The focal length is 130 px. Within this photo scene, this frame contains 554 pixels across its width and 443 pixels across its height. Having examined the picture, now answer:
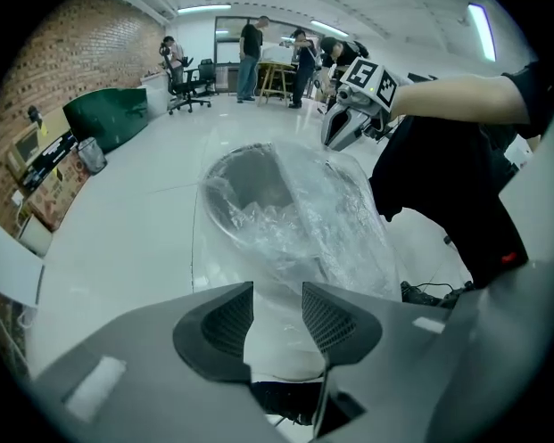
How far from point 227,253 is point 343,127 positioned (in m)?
0.45

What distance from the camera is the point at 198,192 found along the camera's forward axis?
21.49 inches

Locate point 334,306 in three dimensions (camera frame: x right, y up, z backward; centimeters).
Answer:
(3.0, -4.5, -6.2)

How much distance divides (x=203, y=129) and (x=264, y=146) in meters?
1.23

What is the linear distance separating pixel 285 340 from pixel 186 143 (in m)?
1.28

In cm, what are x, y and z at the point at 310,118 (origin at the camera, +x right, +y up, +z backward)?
(50.6, 152.3, -168.0)

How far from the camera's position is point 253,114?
1446 mm

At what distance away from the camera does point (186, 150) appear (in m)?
0.76

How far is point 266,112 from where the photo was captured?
157.8cm

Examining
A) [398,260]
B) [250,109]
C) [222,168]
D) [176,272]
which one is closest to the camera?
[222,168]

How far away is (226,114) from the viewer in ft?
4.49

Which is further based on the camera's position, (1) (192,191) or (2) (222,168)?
(1) (192,191)

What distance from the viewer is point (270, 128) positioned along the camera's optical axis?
1.14 metres

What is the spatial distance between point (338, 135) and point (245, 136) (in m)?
0.97

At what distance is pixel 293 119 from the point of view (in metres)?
1.49

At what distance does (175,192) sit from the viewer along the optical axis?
531 millimetres

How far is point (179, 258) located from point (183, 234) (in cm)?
8.8

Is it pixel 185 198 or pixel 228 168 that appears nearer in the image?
pixel 228 168

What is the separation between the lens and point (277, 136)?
1.03m

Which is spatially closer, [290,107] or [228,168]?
[228,168]

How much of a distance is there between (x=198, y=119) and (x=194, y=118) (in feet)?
0.54

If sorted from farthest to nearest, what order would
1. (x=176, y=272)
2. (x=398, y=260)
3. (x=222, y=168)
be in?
(x=398, y=260)
(x=176, y=272)
(x=222, y=168)

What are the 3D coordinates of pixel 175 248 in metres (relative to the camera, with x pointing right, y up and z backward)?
(-0.346, -0.092, -0.390)
